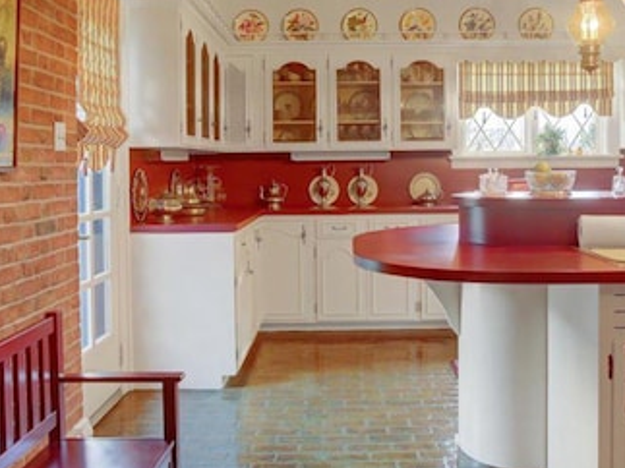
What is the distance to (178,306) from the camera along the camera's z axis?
409 cm

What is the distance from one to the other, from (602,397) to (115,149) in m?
2.66

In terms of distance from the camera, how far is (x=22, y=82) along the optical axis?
8.11 feet

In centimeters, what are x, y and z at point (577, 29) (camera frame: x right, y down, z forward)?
(135, -104, 341)

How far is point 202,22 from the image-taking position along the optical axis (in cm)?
446

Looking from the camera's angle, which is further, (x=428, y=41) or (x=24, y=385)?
(x=428, y=41)

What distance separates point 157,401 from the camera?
4.00m

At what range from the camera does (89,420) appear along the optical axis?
11.7 feet

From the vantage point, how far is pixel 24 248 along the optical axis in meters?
2.54

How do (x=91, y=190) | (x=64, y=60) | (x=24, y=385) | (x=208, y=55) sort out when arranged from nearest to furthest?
(x=24, y=385) < (x=64, y=60) < (x=91, y=190) < (x=208, y=55)

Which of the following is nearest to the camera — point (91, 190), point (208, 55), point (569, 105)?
point (91, 190)

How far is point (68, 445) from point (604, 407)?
5.83 ft

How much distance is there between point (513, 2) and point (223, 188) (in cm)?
285

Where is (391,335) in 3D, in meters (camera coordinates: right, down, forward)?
(0.61, 0.76, 5.35)

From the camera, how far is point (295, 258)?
17.7 ft

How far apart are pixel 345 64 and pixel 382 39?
0.36m

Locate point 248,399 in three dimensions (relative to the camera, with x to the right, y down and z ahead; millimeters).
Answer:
(-346, 905, 3979)

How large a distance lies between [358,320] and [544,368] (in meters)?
2.67

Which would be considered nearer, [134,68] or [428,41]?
[134,68]

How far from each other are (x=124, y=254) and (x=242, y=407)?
1.07 m

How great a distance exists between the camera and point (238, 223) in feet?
13.8

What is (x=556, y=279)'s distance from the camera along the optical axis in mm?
2214
